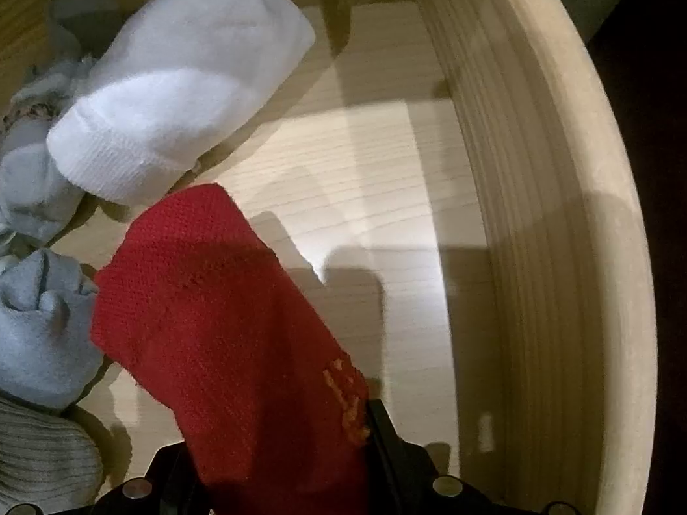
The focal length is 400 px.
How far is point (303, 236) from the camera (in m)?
0.159
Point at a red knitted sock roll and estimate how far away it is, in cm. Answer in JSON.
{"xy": [228, 325], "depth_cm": 9.4}
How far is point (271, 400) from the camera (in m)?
0.095
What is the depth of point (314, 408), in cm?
9.8
